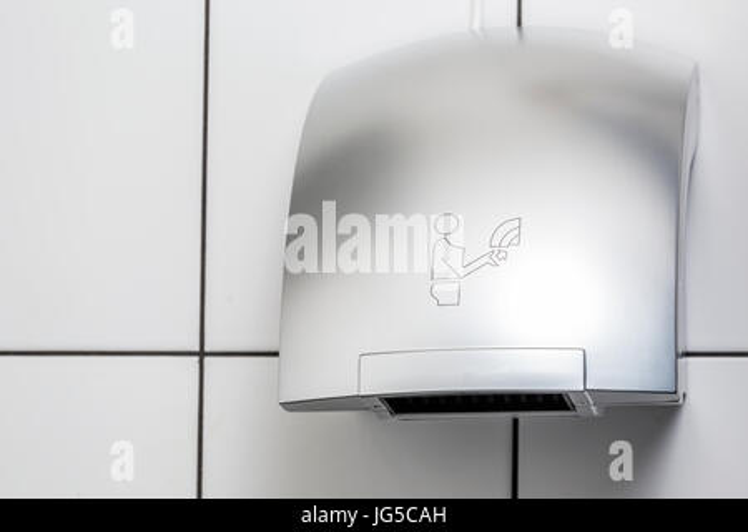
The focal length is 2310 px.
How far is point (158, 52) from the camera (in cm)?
156.9
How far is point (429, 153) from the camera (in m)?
1.418
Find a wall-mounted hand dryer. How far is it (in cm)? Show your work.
Position in the image: (489, 228)
Opposite edges: (283, 351), (695, 108)
Size in pixels = √((695 - 283)² + (351 - 108)²) = 478 px
Real size ≈ 29.0 cm
Distance from the camera = focal length × real size / size in pixels = 2310 × 29.0 / 478 = 140.1 cm
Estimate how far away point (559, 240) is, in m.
1.382
